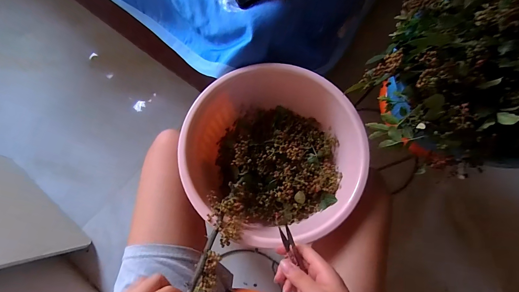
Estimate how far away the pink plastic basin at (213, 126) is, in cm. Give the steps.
Opposite edges: (177, 155), (369, 155)
True span ≈ 37.0 cm
Apparent span = 369 - 177 = 192 px
Focal length ≈ 270 px
Distance from the camera = focal length × true span / apparent span = 270 × 37.0 / 192 = 52.0 cm
